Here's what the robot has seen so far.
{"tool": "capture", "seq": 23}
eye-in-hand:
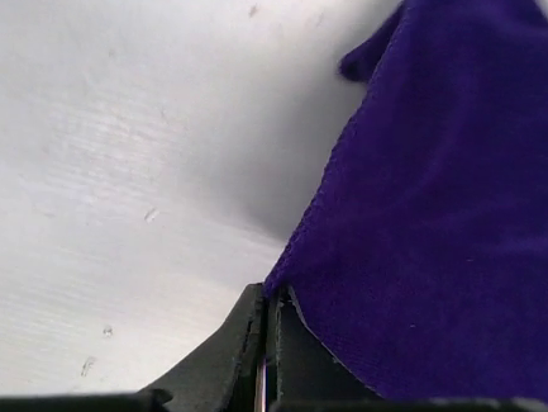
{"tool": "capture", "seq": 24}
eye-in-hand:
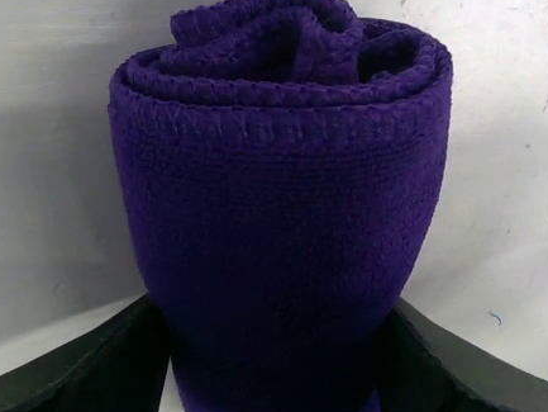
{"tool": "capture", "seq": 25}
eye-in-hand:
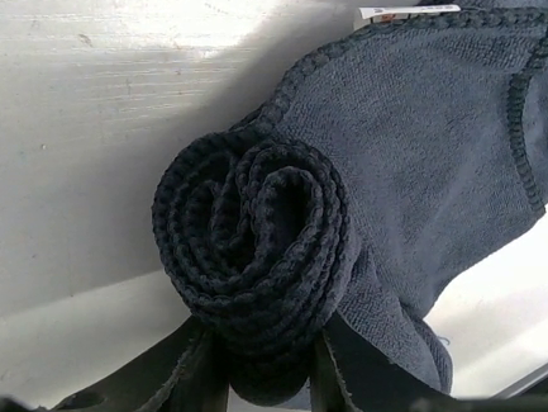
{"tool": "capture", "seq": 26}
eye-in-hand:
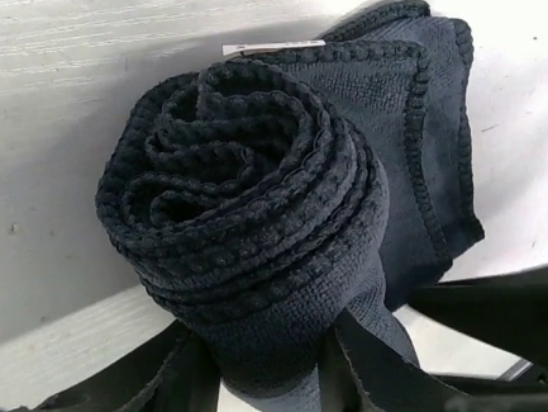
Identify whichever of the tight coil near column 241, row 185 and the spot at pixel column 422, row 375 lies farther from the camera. The tight coil near column 241, row 185
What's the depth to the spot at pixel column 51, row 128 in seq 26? Approx. 11.6 centimetres
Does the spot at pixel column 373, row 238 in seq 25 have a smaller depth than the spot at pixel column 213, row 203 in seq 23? Yes
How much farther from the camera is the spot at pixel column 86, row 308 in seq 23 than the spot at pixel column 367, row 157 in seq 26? 11.2 centimetres
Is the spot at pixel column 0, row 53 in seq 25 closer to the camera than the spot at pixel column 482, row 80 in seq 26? Yes
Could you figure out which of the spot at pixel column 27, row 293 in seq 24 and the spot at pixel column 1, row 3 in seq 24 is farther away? The spot at pixel column 27, row 293 in seq 24
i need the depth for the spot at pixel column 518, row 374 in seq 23 Approx. 23.6 centimetres
